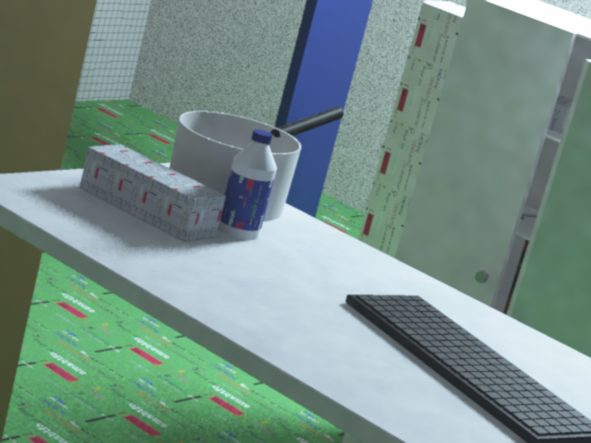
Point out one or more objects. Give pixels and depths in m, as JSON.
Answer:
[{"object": "keyboard", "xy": [475, 368], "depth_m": 2.244}, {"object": "box", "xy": [152, 192], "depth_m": 2.512}]

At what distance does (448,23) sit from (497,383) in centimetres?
215.9

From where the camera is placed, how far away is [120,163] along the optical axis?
2.54 meters

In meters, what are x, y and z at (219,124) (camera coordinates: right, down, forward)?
(-0.126, -0.161, 2.790)

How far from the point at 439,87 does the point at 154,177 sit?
1.87 metres

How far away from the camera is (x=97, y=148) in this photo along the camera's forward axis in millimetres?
2587

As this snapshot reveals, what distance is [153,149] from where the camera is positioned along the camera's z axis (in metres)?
5.85

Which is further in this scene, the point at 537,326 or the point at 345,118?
the point at 345,118

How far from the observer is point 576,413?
7.150ft

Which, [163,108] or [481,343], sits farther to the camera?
[163,108]

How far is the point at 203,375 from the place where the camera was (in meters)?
4.11

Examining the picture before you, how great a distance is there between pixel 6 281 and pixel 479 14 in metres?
1.14

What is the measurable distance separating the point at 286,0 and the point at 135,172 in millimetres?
3442

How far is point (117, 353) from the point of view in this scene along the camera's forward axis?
4106mm

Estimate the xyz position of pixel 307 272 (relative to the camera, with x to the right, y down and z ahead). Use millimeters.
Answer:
(17, 76, 2492)

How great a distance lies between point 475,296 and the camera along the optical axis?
3600 millimetres

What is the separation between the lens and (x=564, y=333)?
10.997 feet

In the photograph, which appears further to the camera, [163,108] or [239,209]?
[163,108]
